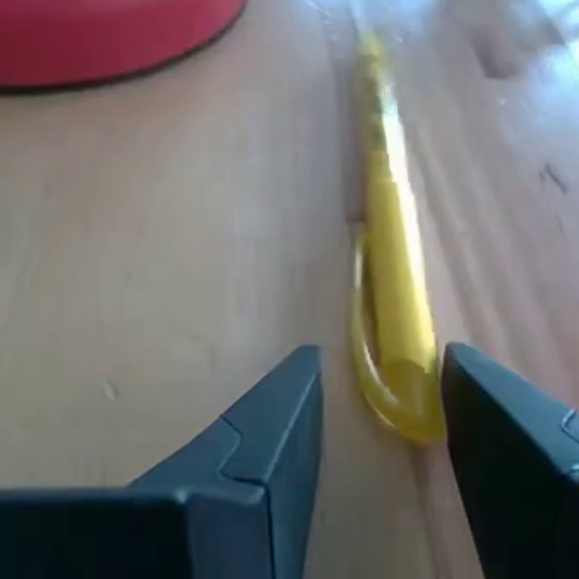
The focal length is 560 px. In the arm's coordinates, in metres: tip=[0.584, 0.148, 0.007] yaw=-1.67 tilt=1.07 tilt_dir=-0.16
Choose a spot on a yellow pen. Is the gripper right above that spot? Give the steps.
Yellow pen: at (396, 367)
Where the gripper would land: (377, 367)
Error right in the image ≈ 0.002 m
Error up in the image ≈ -0.003 m
Image right, in the arm's axes = (cos(yaw), sin(yaw)) = (cos(-1.67), sin(-1.67)) = (-0.099, -0.995)
Image up, in the arm's axes = (-sin(yaw), cos(yaw)) = (0.995, -0.099)
Move = error right × image right + error up × image up = 0.002 × (-0.099, -0.995) + (-0.003) × (0.995, -0.099) = (-0.003, -0.002) m
New position = tip + move = (0.584, 0.148) + (-0.003, -0.002) = (0.581, 0.146) m
Distance to move = √((-0.003)² + (-0.002)²) = 0.004 m
Lined up (within 0.02 m)? 0.004 < 0.02, so yes
